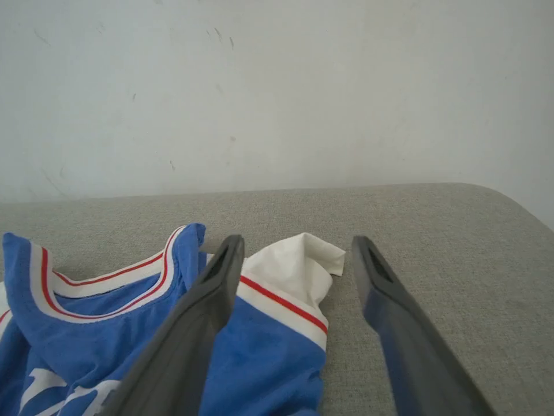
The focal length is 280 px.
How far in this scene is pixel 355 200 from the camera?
0.381 metres

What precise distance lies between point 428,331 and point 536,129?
593mm

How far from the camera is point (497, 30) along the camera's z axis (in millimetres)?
395

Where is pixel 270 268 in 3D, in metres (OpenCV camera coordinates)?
(-0.005, 0.045, 0.211)

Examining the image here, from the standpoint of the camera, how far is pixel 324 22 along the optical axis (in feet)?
1.375

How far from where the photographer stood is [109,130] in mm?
539

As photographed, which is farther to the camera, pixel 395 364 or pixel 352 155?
pixel 352 155

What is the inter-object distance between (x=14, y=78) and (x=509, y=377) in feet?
2.492

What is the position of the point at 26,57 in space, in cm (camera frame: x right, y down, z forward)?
(-40.0, -24.0, 48.6)

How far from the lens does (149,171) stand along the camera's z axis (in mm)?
575

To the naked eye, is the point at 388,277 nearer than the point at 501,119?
Yes

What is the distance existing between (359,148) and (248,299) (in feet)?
1.300

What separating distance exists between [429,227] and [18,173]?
76.0 centimetres

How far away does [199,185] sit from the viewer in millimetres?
580

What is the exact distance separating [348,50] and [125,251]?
0.407 meters

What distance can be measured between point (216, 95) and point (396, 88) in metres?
0.291

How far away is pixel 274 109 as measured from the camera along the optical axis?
490mm

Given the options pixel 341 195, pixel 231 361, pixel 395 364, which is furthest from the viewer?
pixel 341 195

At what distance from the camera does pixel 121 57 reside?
47.3 cm

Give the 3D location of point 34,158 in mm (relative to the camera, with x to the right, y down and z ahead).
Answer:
(-467, -95, 584)

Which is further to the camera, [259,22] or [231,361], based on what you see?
[259,22]

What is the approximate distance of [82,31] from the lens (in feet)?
1.505

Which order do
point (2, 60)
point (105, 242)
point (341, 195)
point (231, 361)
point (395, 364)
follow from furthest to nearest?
point (2, 60), point (341, 195), point (105, 242), point (231, 361), point (395, 364)
